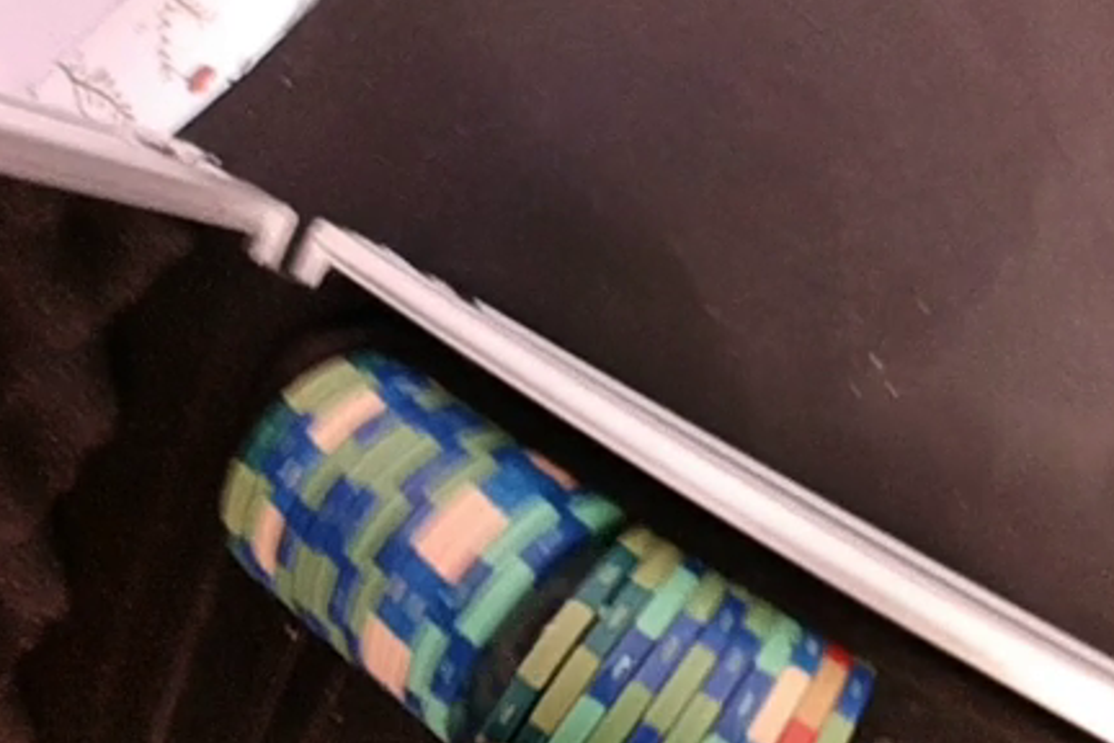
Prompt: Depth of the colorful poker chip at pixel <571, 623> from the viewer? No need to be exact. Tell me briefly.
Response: I'd estimate 4 in.

